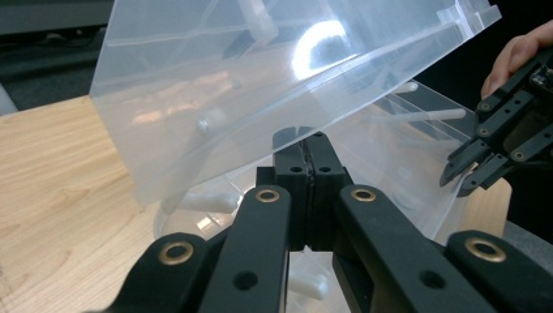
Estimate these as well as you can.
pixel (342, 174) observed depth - 8.6 centimetres
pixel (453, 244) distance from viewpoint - 6.0 centimetres
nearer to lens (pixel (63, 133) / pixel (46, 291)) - Pixel (46, 291)
